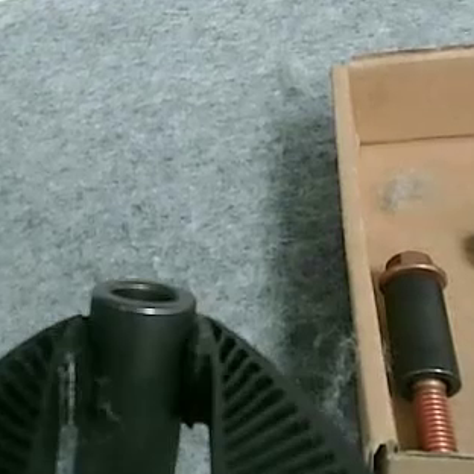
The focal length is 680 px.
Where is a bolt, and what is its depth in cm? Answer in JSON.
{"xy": [426, 379], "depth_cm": 18.7}
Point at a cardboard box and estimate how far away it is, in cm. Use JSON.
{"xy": [461, 140], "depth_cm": 27.3}
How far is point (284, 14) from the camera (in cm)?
36.6
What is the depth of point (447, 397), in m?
0.191
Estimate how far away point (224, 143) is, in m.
0.298
